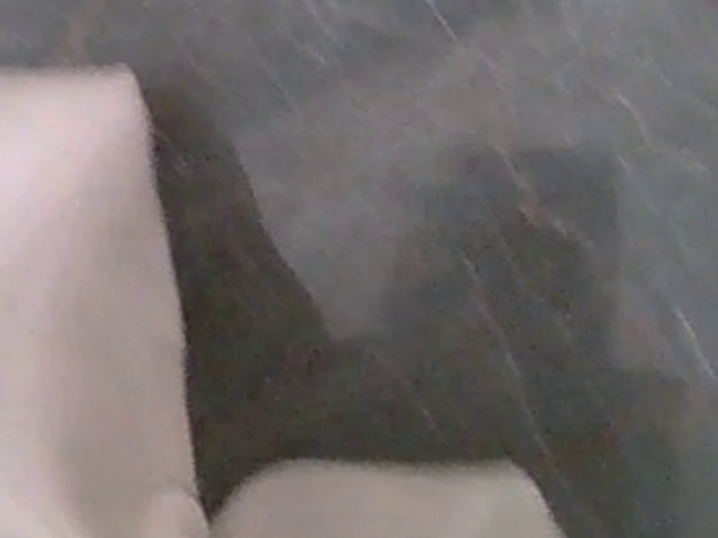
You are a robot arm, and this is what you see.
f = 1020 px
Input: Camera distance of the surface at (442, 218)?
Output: It's roughly 6.1 in from the lens.
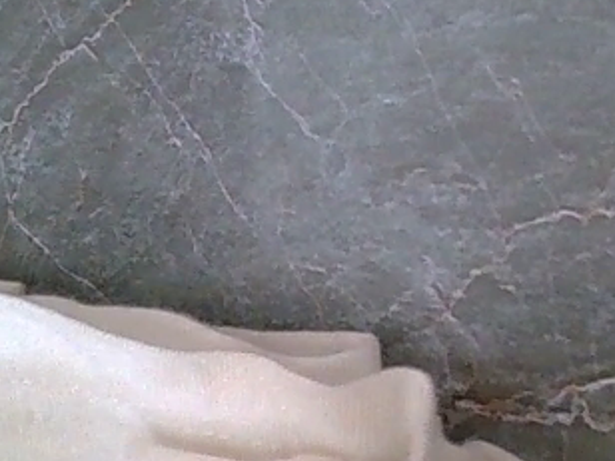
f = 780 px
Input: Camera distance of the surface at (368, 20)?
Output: It's roughly 3.5 in from the lens.
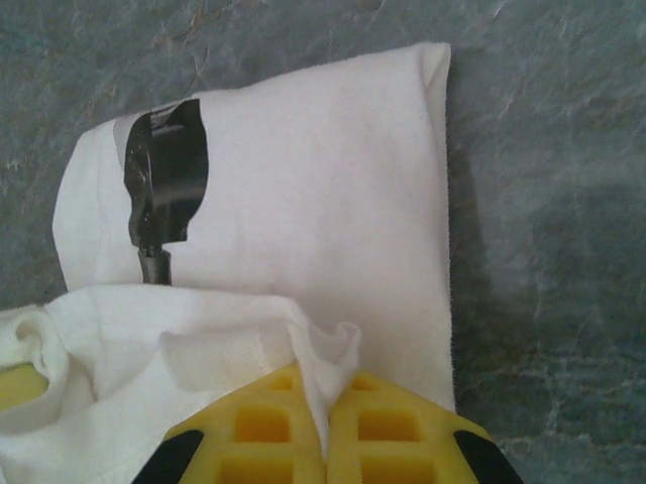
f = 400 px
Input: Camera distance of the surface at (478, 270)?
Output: It's roughly 4.4 in from the lens.
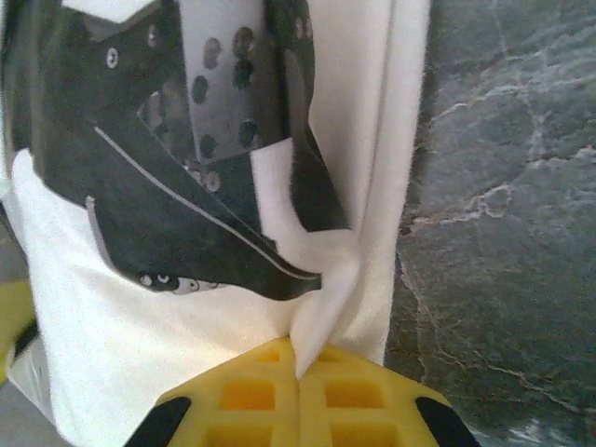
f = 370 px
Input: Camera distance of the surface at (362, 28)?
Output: It's roughly 3.0 in from the lens.
